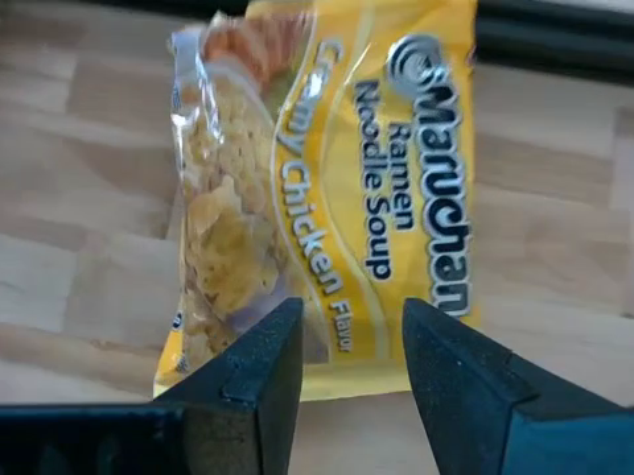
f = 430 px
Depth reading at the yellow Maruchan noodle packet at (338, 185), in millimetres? ~131 millimetres.
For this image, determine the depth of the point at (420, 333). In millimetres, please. ~90 millimetres.
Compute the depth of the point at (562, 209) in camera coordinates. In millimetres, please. ~177 millimetres.
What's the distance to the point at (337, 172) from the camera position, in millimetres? ~131 millimetres.
